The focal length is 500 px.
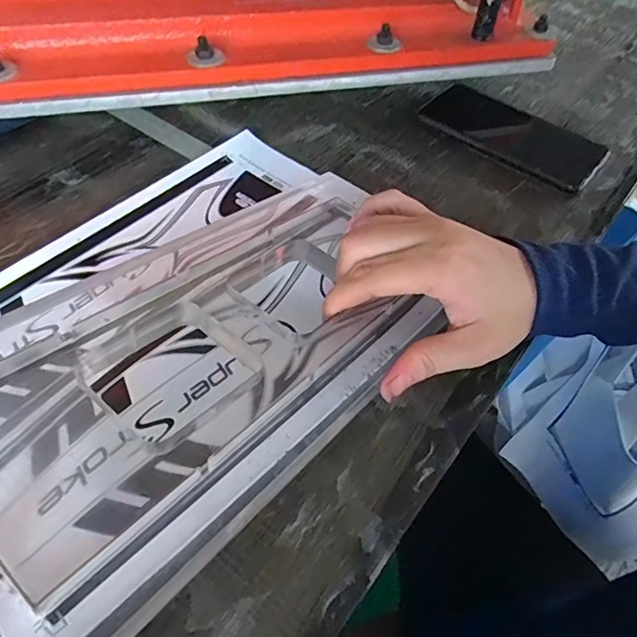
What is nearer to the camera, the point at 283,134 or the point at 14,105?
the point at 14,105

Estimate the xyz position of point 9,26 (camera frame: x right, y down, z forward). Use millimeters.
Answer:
(-231, -220, 384)

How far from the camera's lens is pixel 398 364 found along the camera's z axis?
0.250m

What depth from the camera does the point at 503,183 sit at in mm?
403

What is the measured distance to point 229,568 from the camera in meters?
0.238

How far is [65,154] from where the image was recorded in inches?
16.69

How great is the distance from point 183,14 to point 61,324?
0.272 metres

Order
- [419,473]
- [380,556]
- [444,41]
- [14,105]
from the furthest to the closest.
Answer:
[444,41]
[14,105]
[419,473]
[380,556]

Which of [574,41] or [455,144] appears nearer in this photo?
[455,144]

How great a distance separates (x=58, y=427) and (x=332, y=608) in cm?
15.6

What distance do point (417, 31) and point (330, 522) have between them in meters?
0.397

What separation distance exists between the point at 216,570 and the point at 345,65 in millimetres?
383

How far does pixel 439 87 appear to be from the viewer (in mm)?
486

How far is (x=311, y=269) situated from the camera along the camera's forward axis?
328 mm

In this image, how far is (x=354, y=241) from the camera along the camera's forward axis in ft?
0.877

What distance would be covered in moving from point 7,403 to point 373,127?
0.359 metres

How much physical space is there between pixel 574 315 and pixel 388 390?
0.423 feet

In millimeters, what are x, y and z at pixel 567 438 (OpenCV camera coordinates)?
(262, 125, 505)

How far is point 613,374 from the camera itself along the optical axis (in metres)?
0.506

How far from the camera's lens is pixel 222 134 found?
449 mm

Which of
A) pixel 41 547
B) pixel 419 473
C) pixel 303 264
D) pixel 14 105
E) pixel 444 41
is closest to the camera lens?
pixel 41 547

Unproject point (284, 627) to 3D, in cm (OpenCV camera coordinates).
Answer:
(-1.5, 13.6, 22.4)

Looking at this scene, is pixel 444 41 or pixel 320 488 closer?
pixel 320 488
